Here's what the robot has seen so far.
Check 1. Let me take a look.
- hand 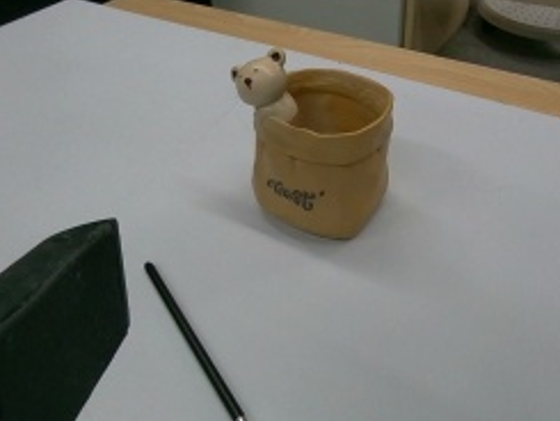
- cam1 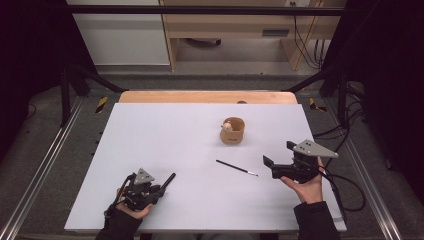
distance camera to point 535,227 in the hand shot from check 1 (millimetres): 293
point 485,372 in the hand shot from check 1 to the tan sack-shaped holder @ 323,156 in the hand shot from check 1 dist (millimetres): 131
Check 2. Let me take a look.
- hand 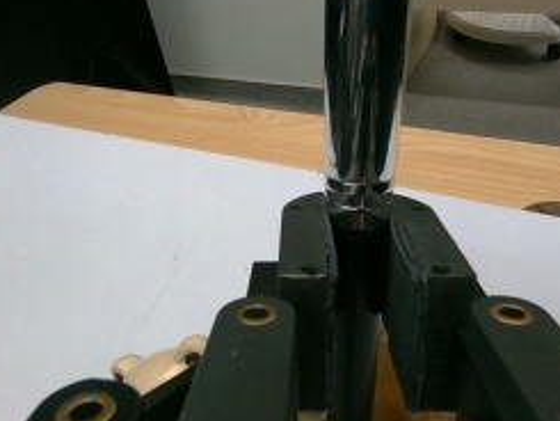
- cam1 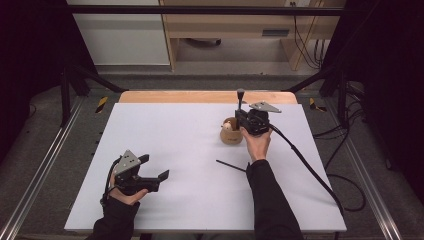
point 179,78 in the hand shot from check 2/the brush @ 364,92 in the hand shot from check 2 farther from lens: point 179,78 in the hand shot from check 2
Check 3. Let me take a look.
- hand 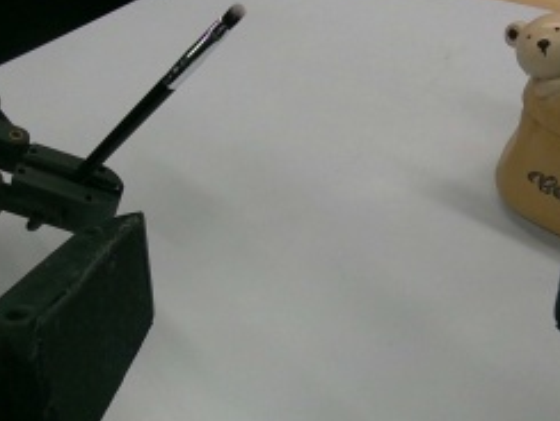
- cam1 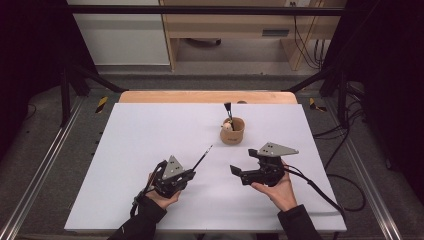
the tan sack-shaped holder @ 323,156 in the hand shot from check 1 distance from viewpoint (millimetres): 256
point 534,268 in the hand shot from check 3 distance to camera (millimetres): 225
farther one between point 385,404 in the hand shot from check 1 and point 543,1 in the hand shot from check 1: point 543,1 in the hand shot from check 1
